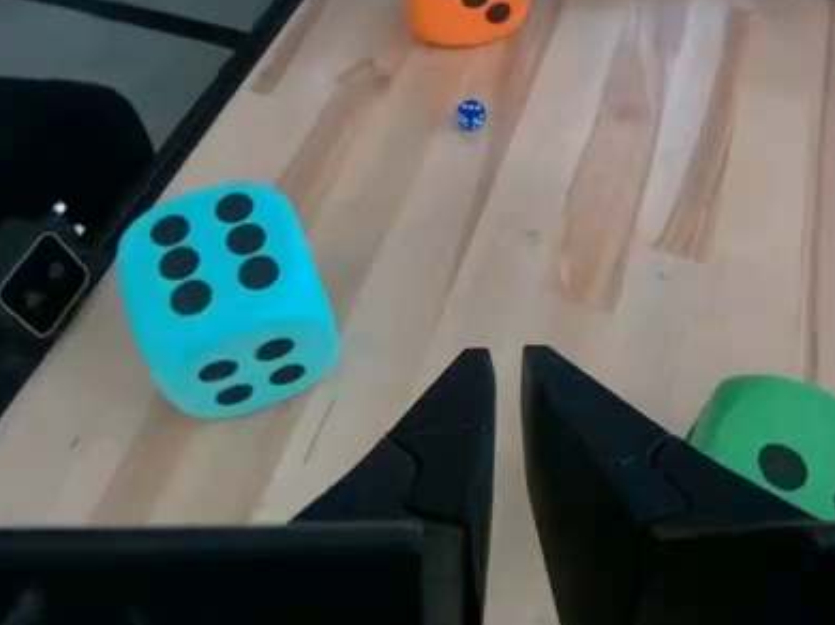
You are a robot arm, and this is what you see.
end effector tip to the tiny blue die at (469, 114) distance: 34.8 cm
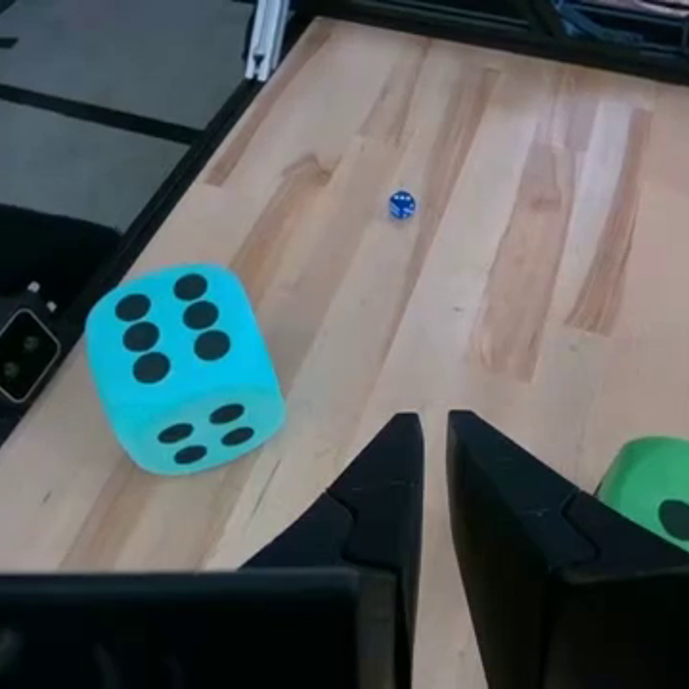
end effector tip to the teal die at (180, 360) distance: 20.6 cm
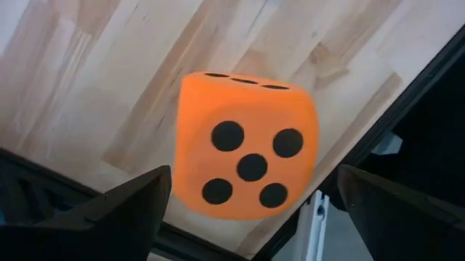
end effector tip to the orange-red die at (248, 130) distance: 2.2 cm
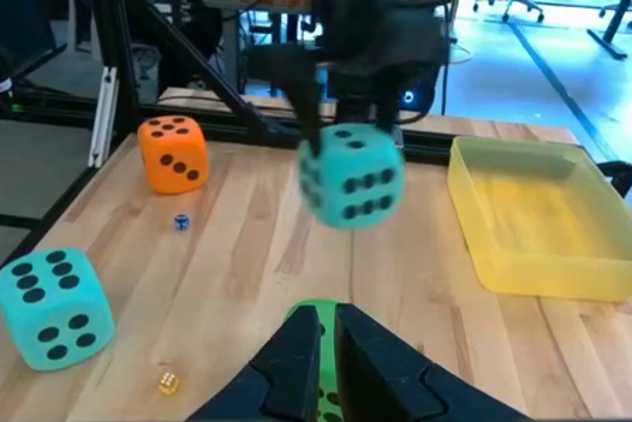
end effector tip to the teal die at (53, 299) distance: 34.0 cm
